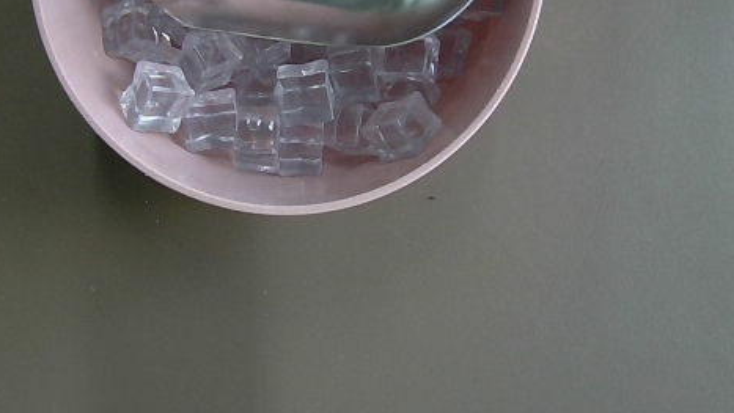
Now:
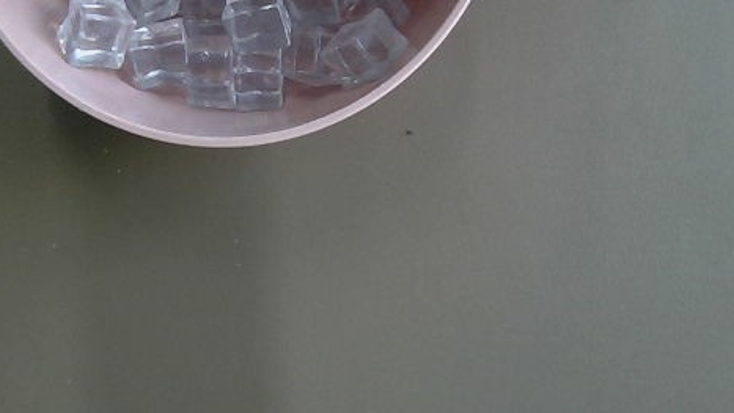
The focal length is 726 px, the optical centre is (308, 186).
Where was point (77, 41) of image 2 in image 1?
[141, 108]
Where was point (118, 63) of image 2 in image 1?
[173, 128]
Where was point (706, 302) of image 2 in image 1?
[700, 368]
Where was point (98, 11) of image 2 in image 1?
[160, 82]
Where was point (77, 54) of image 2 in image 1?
[140, 119]
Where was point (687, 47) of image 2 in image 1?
[689, 133]
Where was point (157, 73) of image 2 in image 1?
[207, 136]
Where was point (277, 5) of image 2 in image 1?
[325, 85]
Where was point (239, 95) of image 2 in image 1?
[282, 161]
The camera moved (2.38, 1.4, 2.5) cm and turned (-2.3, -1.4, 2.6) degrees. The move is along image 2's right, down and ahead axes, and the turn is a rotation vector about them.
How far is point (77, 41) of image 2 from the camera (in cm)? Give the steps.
Match in image 1: (141, 108)
Lens distortion: small
With the camera's turn undone = (141, 108) rotated by (2.3, 1.4, -2.6) degrees = (155, 86)
Shift in x = 155 - 77 = 78 px
Pixels from centre = 155 - 308 = -153 px
Depth = (focal length · move right - pixels from centre · move ahead) / shift = (726 · 2.38 - (-153) · 2.5) / 78 = (1727.88 - (-382.5)) / 78 = 2110.38 / 78 = 27.1 cm
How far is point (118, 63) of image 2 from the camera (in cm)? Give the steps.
Match in image 1: (173, 128)
Lens distortion: small
With the camera's turn undone = (173, 128) rotated by (2.3, 1.4, -2.6) degrees = (188, 105)
Shift in x = 188 - 118 = 70 px
Pixels from centre = 188 - 308 = -120 px
Depth = (focal length · move right - pixels from centre · move ahead) / shift = (726 · 2.38 - (-120) · 2.5) / 70 = (1727.88 - (-300)) / 70 = 2027.88 / 70 = 29.0 cm
